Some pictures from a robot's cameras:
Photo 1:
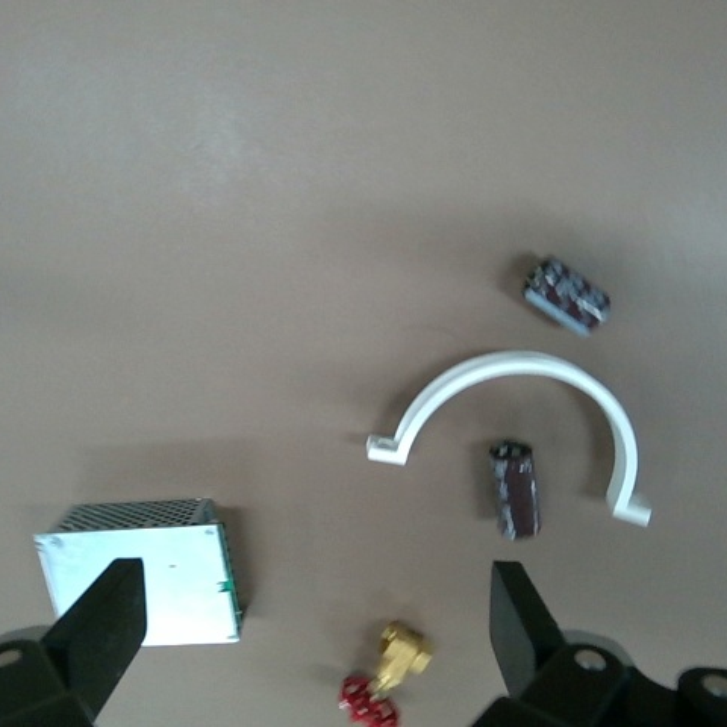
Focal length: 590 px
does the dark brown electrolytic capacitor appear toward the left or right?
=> right
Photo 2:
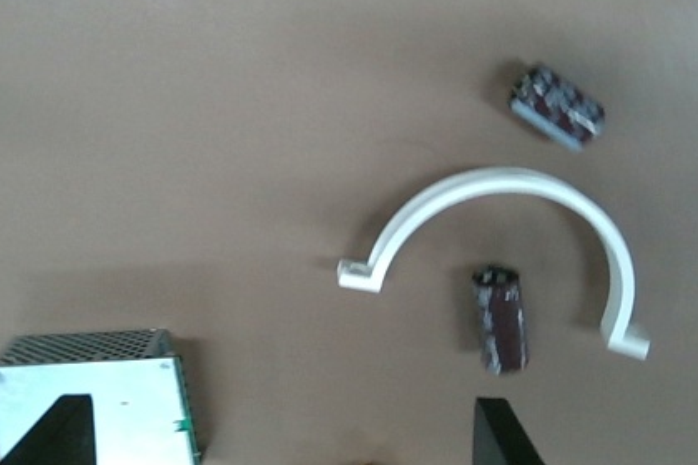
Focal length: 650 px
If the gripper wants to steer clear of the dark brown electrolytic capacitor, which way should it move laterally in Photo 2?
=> left
